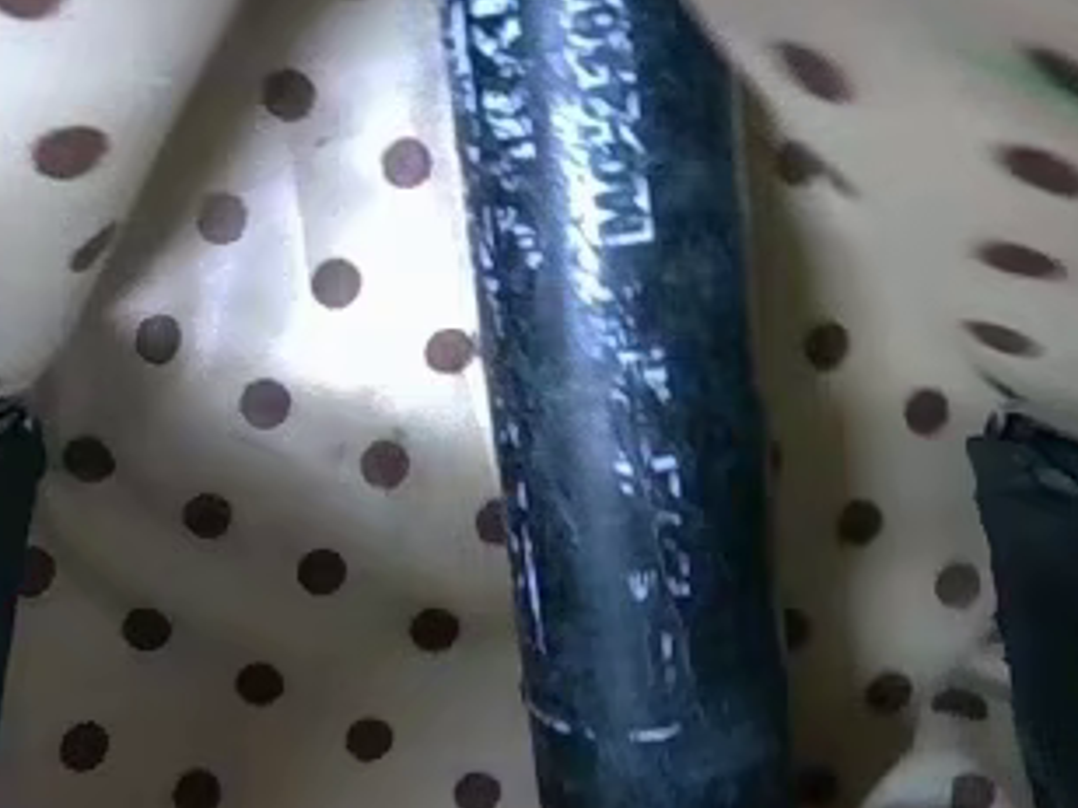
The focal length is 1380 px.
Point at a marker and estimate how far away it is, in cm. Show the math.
Pixel: (624, 470)
Edge pixels: (487, 383), (751, 350)
Size in pixels = sqrt((751 - 487)**2 + (383 - 350)**2) = 266 px
Real size ~ 1.7 cm
Depth = focal length * real size / size in pixels = 1380 * 1.7 / 266 = 8.8 cm
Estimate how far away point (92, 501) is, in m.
0.10
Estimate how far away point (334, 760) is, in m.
0.11
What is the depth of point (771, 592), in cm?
9.4
